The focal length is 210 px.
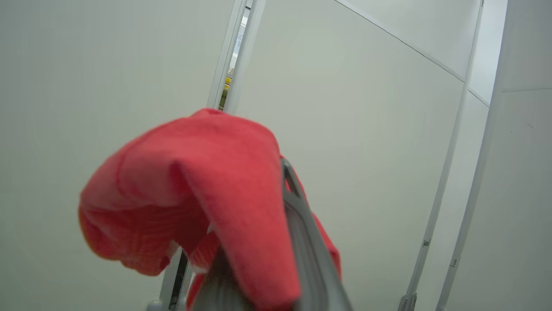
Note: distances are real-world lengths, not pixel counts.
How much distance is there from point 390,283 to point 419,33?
3.712ft

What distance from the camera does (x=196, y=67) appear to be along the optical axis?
1.757ft

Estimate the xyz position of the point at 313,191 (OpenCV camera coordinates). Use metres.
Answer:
(0.134, 0.130, 0.732)

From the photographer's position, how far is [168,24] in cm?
49.4

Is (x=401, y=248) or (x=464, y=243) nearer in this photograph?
(x=464, y=243)

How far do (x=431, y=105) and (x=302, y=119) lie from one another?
658 millimetres

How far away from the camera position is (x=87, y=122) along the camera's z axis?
456mm

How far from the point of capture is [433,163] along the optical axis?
981mm

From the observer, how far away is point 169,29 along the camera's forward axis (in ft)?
1.630

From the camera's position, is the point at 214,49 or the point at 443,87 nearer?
the point at 214,49

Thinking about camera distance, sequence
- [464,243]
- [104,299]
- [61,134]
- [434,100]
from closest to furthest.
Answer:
[61,134] < [104,299] < [464,243] < [434,100]

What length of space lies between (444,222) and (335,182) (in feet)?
2.069

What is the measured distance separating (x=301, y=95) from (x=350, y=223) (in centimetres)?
53.3

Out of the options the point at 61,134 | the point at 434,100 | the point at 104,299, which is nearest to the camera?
the point at 61,134

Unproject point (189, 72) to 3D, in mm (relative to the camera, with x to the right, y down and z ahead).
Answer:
(-215, -206, 531)

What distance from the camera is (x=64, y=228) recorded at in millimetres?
461

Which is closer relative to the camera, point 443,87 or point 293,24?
point 293,24

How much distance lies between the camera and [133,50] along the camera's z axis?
1.549 feet

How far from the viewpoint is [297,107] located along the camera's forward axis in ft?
2.161

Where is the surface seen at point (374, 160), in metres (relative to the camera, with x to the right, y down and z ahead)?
(0.391, 0.027, 0.821)

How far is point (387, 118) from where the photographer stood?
0.815 meters

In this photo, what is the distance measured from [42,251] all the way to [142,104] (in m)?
0.403

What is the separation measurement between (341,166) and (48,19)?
860mm
